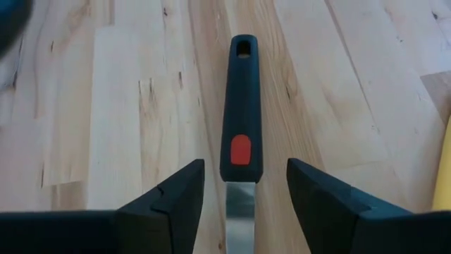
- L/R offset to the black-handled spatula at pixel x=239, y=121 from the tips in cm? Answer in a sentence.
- It comes to 0.2 cm left.
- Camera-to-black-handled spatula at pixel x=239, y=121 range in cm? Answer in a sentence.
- I'd estimate 14.7 cm.
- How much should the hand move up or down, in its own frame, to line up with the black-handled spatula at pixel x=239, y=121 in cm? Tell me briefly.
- About 1.0 cm up.
